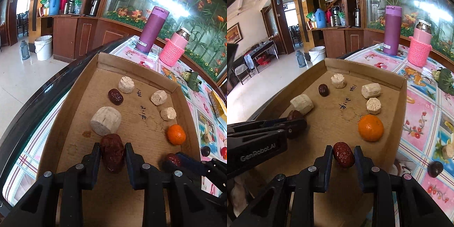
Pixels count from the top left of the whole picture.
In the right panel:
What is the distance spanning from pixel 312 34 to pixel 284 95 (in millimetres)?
1982

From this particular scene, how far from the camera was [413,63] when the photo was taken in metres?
0.295

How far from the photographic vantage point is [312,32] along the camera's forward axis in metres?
1.491

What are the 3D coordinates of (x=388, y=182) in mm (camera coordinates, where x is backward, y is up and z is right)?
(-57, -47, 33)

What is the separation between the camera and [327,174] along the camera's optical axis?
0.076 meters

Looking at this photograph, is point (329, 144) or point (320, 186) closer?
point (320, 186)

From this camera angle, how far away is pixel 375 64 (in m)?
0.295

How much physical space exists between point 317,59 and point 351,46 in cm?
67.8

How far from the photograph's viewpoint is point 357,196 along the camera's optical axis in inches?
3.96

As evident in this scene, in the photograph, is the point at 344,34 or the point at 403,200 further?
the point at 344,34

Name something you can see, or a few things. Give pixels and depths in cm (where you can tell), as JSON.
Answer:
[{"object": "orange", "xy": [371, 128], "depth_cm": 12.9}, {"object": "smaller red date", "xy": [344, 154], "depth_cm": 11.0}, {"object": "dark fruit", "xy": [435, 169]}]

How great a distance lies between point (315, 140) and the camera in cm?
15.2

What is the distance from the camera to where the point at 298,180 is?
0.200 feet

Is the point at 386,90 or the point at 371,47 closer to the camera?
the point at 386,90

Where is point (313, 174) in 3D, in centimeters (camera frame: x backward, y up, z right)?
(-7.1, -4.7, -2.1)

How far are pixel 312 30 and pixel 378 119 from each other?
2.064 meters

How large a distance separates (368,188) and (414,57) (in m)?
0.419

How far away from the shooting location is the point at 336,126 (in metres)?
0.164
